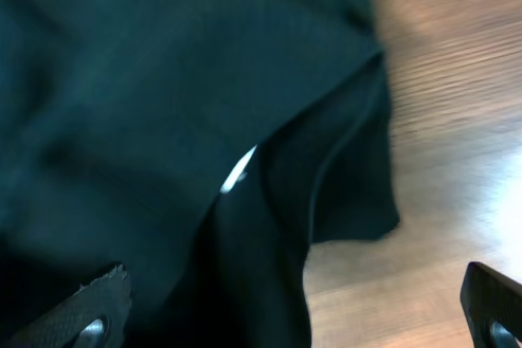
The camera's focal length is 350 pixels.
[request] Up or down relative to the camera picture to get the arm pointing at the black garment located at 144,69?
[reply] Go up to aim at the black garment located at 144,69.
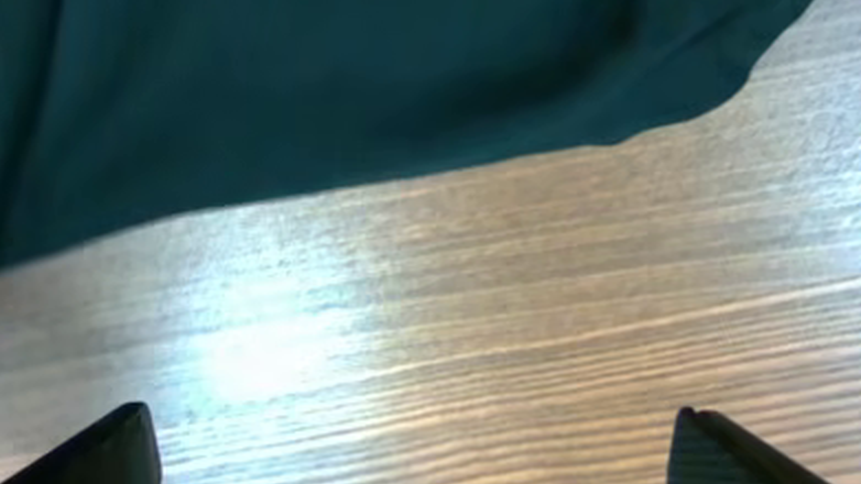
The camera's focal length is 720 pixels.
[request] Up or down relative to the camera picture to get the arm pointing at the garment located at 124,3?
[reply] Go up to aim at the garment located at 124,3.
